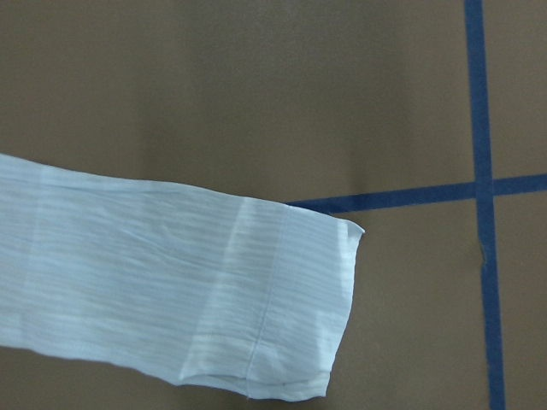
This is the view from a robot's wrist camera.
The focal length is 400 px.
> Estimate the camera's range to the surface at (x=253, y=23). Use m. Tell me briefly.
Roughly 0.230 m from the viewpoint.
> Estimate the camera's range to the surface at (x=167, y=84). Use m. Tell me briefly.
Roughly 0.236 m from the viewpoint.
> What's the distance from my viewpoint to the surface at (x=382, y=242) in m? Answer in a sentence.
It's about 0.240 m away.
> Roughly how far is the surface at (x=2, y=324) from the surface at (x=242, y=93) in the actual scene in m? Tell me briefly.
Just about 0.215 m.
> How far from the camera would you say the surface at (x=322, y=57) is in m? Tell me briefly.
Depth: 0.230 m.
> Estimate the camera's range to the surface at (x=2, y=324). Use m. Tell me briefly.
0.256 m, roughly.
